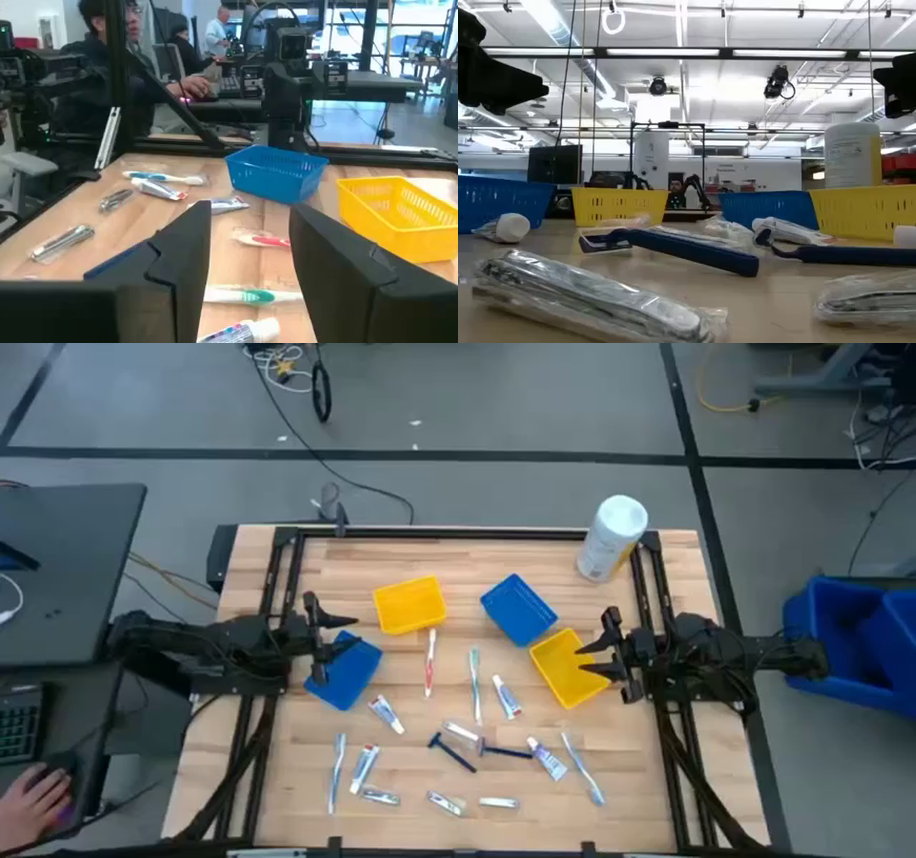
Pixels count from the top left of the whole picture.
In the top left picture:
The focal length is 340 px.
the red toothbrush @ [259, 240] gripper-relative location:
Right: 1.3 inches, down: 8.0 inches and forward: 11.0 inches.
